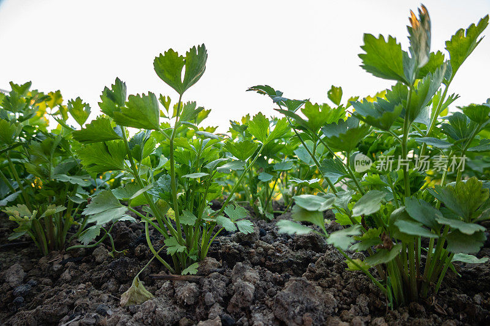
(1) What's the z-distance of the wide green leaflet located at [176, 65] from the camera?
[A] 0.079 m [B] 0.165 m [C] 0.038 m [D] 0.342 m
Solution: D
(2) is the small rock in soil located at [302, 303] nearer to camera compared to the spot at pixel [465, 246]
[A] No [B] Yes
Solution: A
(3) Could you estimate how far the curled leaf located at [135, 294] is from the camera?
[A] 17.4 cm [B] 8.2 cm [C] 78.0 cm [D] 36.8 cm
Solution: D
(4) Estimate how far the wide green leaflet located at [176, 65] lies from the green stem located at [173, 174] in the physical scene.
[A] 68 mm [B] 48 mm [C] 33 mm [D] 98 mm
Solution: D
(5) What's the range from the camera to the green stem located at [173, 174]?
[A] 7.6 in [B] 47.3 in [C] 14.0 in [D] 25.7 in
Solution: C
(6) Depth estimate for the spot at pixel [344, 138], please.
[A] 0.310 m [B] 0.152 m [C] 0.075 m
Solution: A
